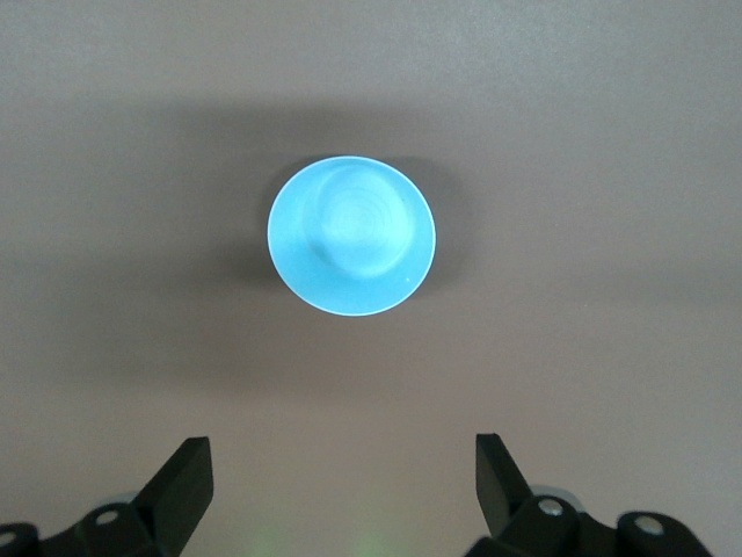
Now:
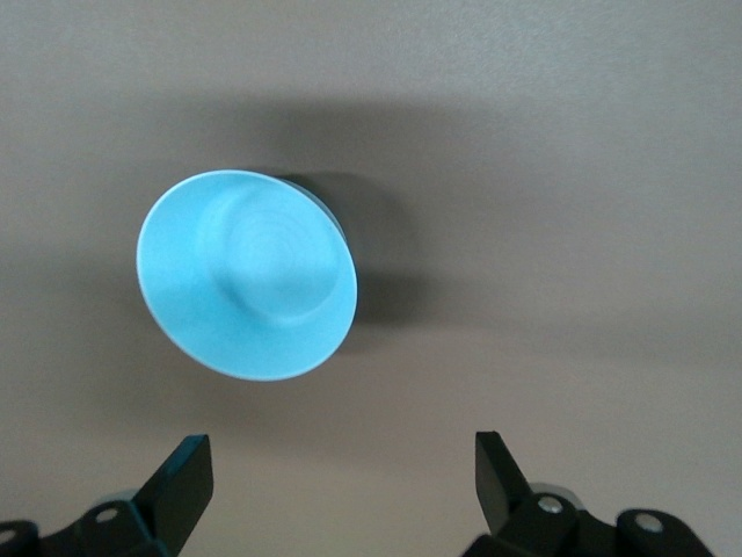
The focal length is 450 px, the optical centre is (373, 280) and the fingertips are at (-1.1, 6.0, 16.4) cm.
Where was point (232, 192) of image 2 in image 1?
[329, 173]
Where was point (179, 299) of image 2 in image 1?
[289, 256]
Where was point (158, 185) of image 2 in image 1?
[254, 172]
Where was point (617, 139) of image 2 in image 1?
[616, 125]
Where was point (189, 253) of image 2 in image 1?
[294, 222]
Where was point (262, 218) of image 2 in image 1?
[351, 194]
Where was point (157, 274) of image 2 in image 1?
[277, 237]
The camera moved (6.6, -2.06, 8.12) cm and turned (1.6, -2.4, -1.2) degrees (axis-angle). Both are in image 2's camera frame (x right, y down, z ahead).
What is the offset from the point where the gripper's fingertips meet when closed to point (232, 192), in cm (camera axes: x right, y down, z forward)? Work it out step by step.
Match in image 1: (329, 173)
Lens distortion: small
Without the rotation = (329, 173) rotated by (-1.6, 2.4, 1.2) degrees = (350, 186)
Disparity in x = 350 - 232 = 118 px
Pixels from centre = 350 - 373 = -23 px
Depth = (focal length × move right - pixels from centre × move ahead) / disparity = (450 × 6.6 - (-23) × 8.12) / 118 = (2970 - (-186.76)) / 118 = 3156.76 / 118 = 26.8 cm
Right of the camera = (x - centre x) × depth / focal length = (232 - 373) × 26.8 / 450 = -8.4 cm
Down from the camera = (y - centre y) × depth / focal length = (192 - 280) × 26.8 / 450 = -5.2 cm
Offset = (right, down, depth) - fingertips = (-8.4, -5.2, 26.8) - (-1.1, 6.0, 16.4) = (-7.3, -11.2, 10.4) cm
Would closing now pinch that exact spot? no
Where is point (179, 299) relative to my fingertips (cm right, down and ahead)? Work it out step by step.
Match in image 1: (289, 256)
Lens distortion: small
Without the rotation = (289, 256) rotated by (-1.6, 2.4, 1.2) degrees = (309, 267)
Disparity in x = 309 - 179 = 130 px
Pixels from centre = 309 - 373 = -64 px
Depth = (focal length × move right - pixels from centre × move ahead) / disparity = (450 × 6.6 - (-64) × 8.12) / 130 = (2970 - (-519.68)) / 130 = 3489.68 / 130 = 26.8 cm
Right of the camera ≈ -11.7 cm
Down from the camera ≈ 1.2 cm
Offset = (right, down, depth) - fingertips = (-11.7, 1.2, 26.8) - (-1.1, 6.0, 16.4) = (-10.6, -4.8, 10.4) cm
Would closing now pinch that exact spot? no
